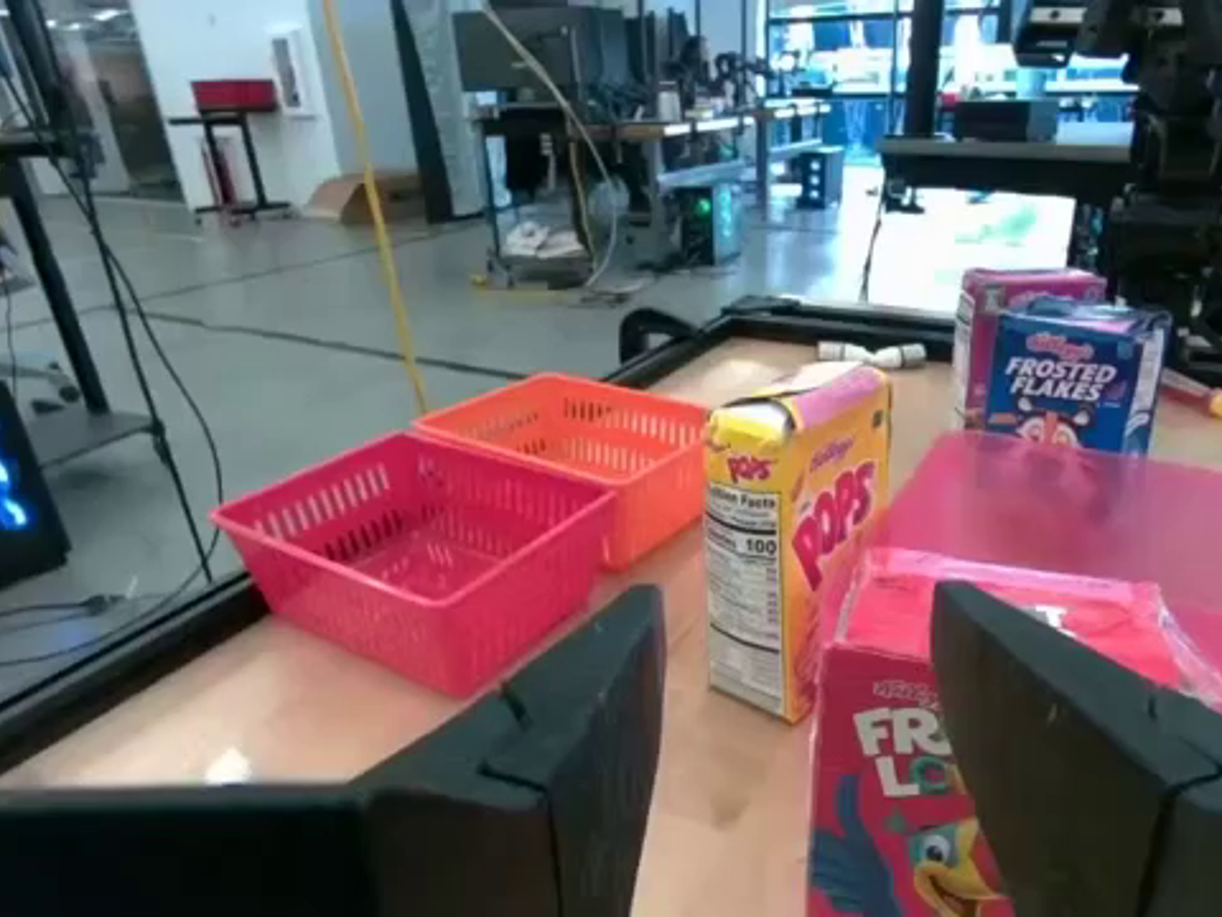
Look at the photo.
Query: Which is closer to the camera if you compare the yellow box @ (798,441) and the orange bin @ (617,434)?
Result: The yellow box.
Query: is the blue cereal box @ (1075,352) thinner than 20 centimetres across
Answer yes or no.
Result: Yes.
